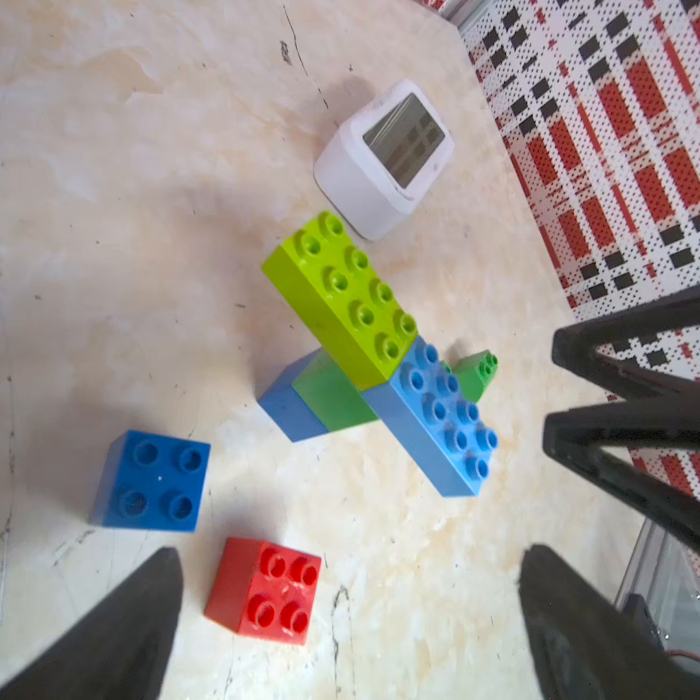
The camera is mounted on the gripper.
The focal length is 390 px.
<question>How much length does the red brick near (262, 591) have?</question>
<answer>I make the red brick near (262, 591) about 0.046 metres.</answer>
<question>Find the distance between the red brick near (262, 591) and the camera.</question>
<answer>Roughly 0.159 metres.</answer>
